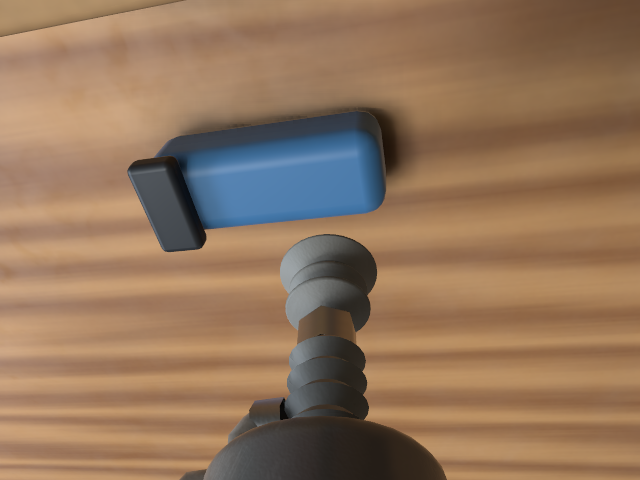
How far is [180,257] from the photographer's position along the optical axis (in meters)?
0.352

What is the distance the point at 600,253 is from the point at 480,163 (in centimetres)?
10.6

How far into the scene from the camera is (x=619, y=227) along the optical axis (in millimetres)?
301

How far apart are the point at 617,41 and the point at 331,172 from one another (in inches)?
6.13

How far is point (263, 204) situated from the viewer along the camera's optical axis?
0.264 m

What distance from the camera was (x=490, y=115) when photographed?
0.268 meters

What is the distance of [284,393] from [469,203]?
0.242 m

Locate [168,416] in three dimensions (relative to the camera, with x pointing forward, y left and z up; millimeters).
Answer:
(474, 148, -173)

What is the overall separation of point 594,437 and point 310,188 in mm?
360

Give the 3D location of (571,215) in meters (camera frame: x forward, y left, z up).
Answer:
(0.299, -0.156, 0.015)

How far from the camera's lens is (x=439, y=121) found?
273 millimetres

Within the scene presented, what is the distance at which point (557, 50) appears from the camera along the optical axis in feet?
0.805

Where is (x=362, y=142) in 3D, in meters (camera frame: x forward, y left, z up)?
(0.241, -0.021, 0.049)

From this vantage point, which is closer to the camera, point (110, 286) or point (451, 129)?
point (451, 129)

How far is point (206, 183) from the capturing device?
26.0 centimetres

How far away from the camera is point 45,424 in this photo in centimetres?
50.6

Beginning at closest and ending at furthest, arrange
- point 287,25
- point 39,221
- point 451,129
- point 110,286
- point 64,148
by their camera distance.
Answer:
1. point 287,25
2. point 451,129
3. point 64,148
4. point 39,221
5. point 110,286

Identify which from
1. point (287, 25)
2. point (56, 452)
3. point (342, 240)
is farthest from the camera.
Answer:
point (56, 452)

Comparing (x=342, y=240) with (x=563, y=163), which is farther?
(x=563, y=163)

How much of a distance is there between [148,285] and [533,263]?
279 millimetres

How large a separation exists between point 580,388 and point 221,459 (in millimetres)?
400

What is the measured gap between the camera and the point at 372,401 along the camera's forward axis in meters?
0.427

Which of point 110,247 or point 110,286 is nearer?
point 110,247
